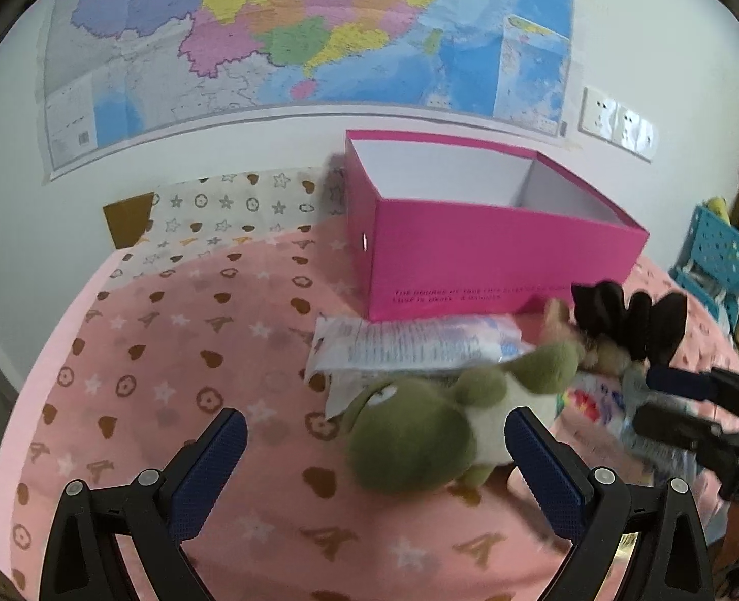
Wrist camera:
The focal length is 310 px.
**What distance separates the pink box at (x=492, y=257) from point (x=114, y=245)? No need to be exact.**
57 centimetres

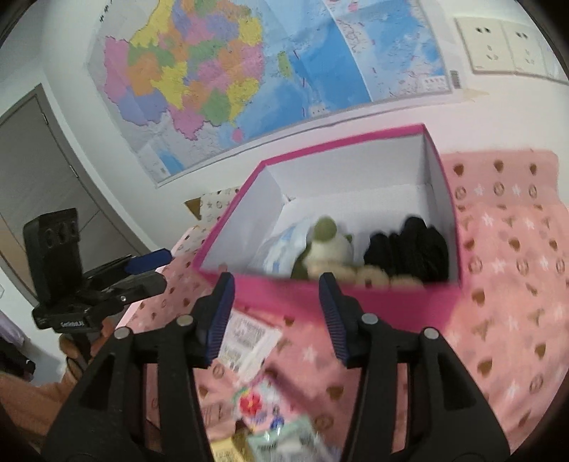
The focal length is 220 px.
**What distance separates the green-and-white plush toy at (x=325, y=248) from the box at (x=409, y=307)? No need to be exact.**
13 centimetres

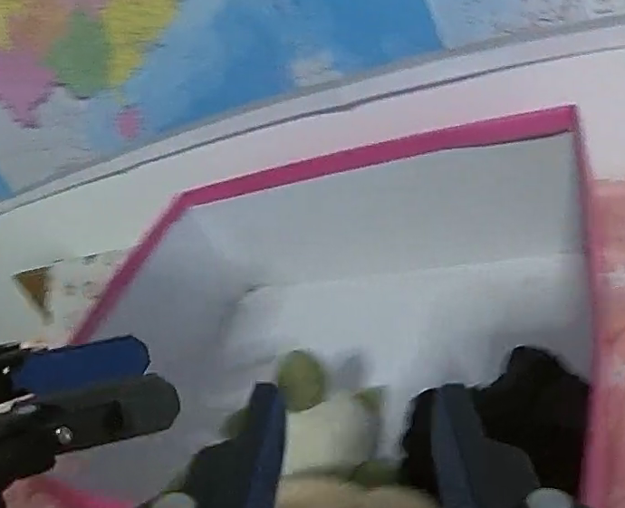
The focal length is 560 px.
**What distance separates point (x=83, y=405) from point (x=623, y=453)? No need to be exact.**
23 centimetres

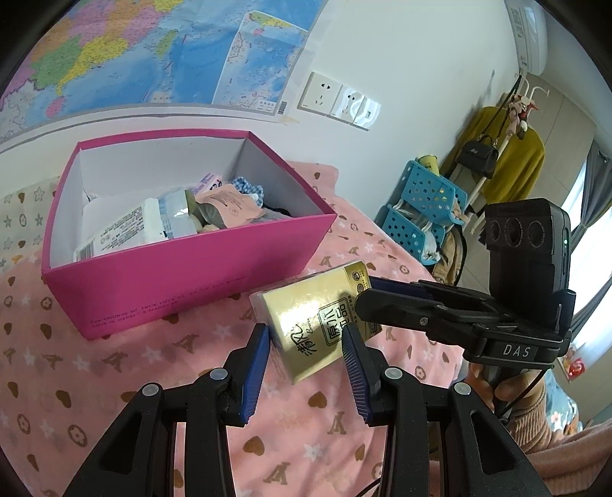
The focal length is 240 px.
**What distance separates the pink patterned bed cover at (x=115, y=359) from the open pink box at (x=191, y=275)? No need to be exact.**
12 centimetres

